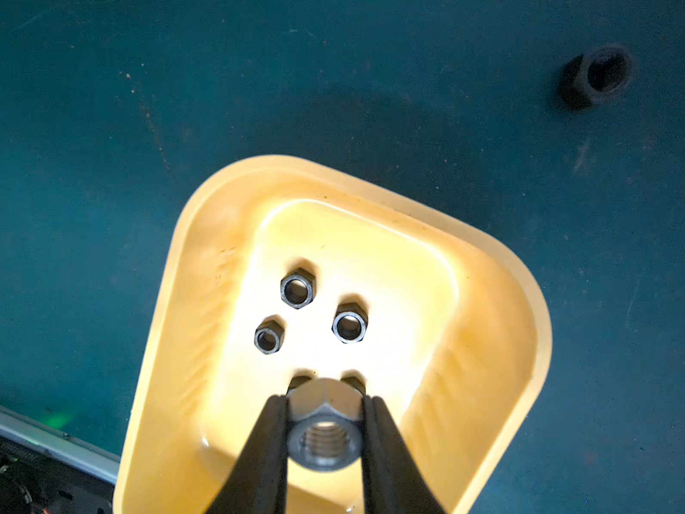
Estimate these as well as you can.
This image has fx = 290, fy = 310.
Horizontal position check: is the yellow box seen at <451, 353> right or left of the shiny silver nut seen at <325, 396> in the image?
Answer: right
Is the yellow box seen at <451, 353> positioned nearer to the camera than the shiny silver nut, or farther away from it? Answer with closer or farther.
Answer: farther
